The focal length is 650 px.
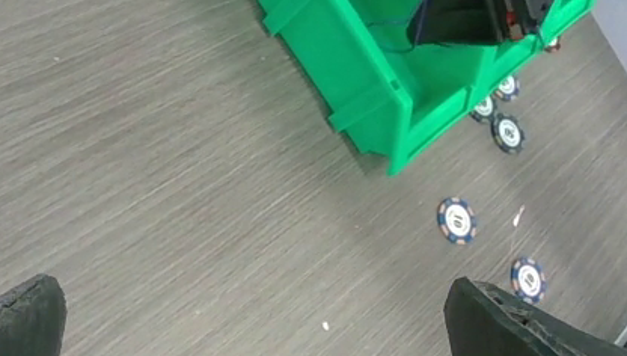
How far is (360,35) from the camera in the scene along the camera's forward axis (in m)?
0.450

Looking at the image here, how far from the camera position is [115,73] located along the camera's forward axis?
0.431 meters

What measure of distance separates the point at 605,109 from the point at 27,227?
1.975 ft

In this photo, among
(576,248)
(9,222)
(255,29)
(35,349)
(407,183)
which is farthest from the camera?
(576,248)

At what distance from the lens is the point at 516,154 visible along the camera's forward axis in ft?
2.035

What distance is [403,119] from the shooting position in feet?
1.517

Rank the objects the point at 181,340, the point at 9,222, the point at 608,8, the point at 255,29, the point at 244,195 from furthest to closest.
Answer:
the point at 608,8 → the point at 255,29 → the point at 244,195 → the point at 181,340 → the point at 9,222

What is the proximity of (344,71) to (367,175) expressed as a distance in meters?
0.086

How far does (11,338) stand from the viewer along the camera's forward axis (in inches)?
4.39

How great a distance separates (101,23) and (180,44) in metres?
0.056

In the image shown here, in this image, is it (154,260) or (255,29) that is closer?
(154,260)

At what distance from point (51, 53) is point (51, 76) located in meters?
0.016

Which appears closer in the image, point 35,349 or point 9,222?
point 35,349

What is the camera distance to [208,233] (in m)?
0.432

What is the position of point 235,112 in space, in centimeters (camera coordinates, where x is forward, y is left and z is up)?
(47.2, 5.7, 4.7)

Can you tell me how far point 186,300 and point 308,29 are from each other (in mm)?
216

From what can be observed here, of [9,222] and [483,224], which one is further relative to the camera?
[483,224]

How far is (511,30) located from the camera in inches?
16.49

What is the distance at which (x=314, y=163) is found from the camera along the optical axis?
49.4cm

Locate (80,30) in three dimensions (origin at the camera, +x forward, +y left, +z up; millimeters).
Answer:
(427, 155, 97)

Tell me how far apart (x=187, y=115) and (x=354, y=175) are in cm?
14.0

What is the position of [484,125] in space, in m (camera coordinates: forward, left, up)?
(0.609, -0.155, 0.047)

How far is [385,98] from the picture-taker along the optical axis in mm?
462
